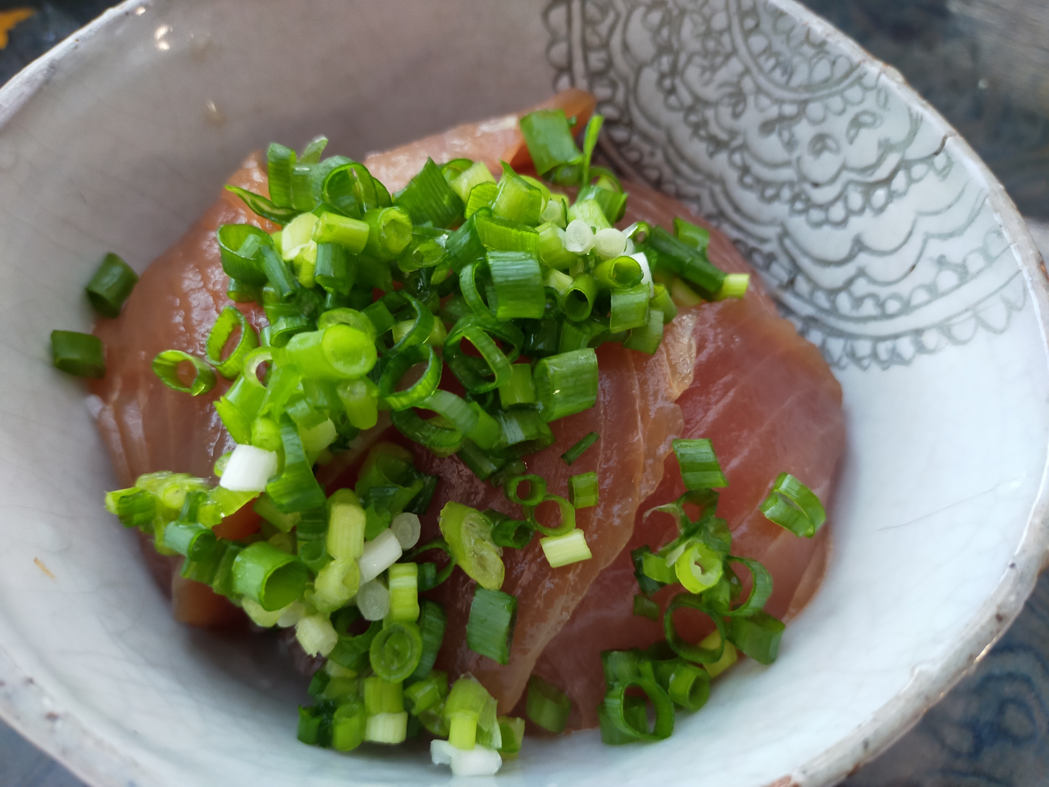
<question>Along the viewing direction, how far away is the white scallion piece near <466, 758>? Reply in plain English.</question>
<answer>The depth is 11.0 cm.</answer>
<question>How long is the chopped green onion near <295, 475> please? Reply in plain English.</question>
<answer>around 1.1 cm</answer>
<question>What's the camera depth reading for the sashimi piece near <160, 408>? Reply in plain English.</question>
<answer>Approximately 12.4 cm.</answer>
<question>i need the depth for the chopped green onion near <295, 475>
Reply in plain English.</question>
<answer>Roughly 10.5 cm.</answer>
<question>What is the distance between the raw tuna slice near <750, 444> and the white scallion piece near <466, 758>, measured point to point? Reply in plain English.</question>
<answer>Straight line: 5.5 cm.</answer>
